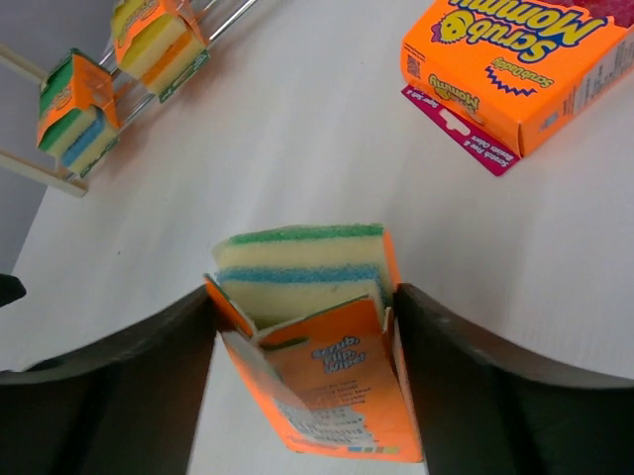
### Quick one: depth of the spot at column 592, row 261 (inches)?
7.8 in.

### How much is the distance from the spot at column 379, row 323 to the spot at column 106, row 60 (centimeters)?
Just about 58.4 cm.

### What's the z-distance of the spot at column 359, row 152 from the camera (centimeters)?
That's 28.9 cm.

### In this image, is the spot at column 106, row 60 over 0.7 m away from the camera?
no

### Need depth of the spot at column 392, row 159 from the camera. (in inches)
Roughly 10.8 in.

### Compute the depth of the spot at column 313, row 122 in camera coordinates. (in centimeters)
The depth is 31.9 cm.

